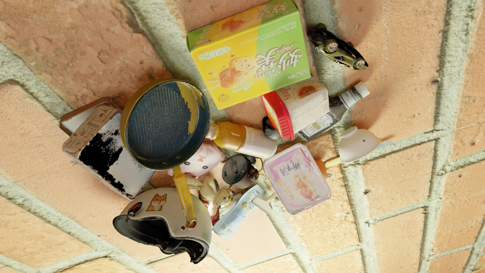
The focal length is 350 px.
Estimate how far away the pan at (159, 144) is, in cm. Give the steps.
Edge pixels: (204, 95), (186, 226)
Physical size ≈ 28.8 cm
Apparent size = √((204 − 186)² + (226 − 95)²) = 132 px
Depth = focal length × physical size / apparent size = 350 × 28.8 / 132 = 76.4 cm
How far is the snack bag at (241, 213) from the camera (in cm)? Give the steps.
Edge pixels: (261, 188), (218, 234)
Physical size ≈ 19.5 cm
Apparent size = √((261 − 218)² + (234 − 188)²) = 63 px
Depth = focal length × physical size / apparent size = 350 × 19.5 / 63 = 108.3 cm
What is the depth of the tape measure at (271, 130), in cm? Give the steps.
Edge pixels: (263, 117), (277, 139)
Physical size ≈ 6.4 cm
Apparent size = √((277 − 263)² + (139 − 117)²) = 26 px
Depth = focal length × physical size / apparent size = 350 × 6.4 / 26 = 86.2 cm
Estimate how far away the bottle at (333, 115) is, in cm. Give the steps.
Edge pixels: (302, 138), (363, 83)
Physical size ≈ 20.1 cm
Apparent size = √((363 − 302)² + (138 − 83)²) = 82 px
Depth = focal length × physical size / apparent size = 350 × 20.1 / 82 = 85.8 cm
